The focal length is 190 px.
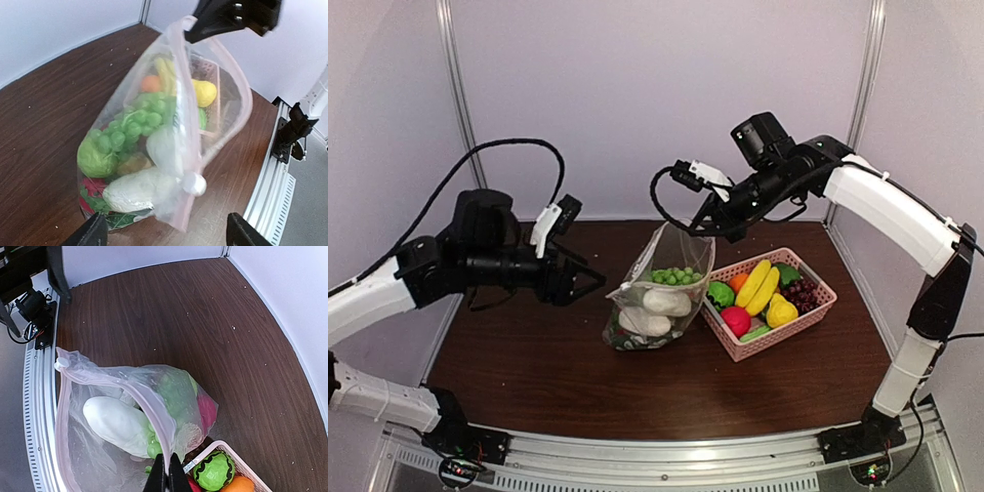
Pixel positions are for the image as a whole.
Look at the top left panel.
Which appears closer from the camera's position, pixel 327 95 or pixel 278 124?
pixel 327 95

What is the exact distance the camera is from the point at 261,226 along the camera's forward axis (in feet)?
1.20

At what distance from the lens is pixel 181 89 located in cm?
14.4

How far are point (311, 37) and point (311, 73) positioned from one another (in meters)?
0.14

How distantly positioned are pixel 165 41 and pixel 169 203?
0.430 feet

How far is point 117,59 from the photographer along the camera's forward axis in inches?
23.53

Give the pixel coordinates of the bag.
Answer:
[160,146]

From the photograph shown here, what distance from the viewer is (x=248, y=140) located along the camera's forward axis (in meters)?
0.52

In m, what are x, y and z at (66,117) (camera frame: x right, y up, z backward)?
(-0.235, 0.013, -0.424)

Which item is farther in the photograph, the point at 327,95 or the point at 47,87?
the point at 47,87

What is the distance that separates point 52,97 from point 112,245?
38.2 cm

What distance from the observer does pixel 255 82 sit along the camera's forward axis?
0.72 metres

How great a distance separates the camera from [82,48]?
1.949 ft

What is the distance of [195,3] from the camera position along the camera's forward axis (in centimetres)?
66.3

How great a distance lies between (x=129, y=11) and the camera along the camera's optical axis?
2.424 feet

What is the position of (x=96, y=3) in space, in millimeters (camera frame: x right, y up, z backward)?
(-242, 425, -569)

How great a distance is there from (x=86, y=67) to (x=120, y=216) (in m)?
0.45

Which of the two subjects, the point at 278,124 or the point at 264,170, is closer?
the point at 264,170
